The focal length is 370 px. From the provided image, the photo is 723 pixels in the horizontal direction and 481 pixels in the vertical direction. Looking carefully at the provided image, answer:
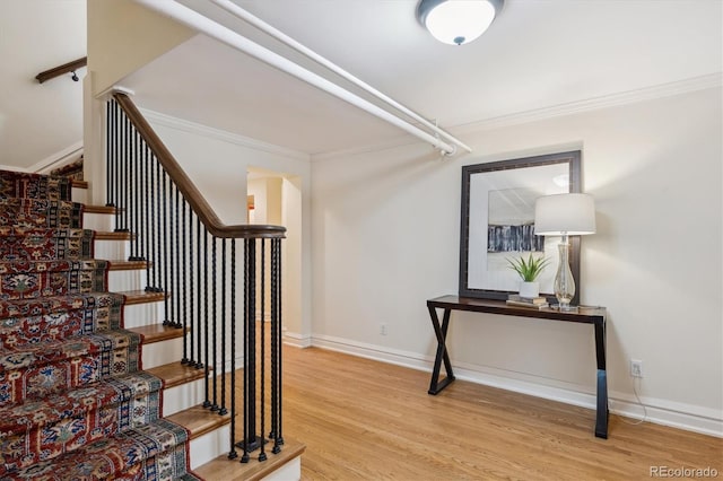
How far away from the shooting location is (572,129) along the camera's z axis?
2.92 metres

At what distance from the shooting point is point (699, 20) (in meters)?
1.88

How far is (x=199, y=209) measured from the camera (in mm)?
1831

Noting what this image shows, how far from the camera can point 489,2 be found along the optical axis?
65.3 inches

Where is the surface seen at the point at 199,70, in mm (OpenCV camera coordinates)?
(-995, -1043, 2295)

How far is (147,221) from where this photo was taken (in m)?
2.32

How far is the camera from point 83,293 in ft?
6.79

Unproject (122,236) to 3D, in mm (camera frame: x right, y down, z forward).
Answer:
(-1544, -26, 2416)

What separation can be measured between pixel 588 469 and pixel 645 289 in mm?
1329

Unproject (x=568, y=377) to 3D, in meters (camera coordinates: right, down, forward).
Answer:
(1.61, 1.07, 2.91)

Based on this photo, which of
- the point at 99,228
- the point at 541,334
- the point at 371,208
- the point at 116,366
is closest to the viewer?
the point at 116,366

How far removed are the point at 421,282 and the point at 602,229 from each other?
1.57 meters

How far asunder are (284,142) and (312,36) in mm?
1950

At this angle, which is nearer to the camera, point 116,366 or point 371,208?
point 116,366

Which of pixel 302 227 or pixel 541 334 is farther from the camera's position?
pixel 302 227

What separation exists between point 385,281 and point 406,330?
0.53 metres

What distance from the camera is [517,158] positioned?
3.12 metres

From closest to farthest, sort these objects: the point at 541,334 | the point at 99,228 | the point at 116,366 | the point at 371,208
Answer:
1. the point at 116,366
2. the point at 99,228
3. the point at 541,334
4. the point at 371,208

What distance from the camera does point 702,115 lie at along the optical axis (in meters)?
2.49

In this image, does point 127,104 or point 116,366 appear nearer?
point 116,366

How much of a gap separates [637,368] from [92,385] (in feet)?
10.9

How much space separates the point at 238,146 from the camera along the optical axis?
368 centimetres

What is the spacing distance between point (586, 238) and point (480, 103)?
1.33 metres
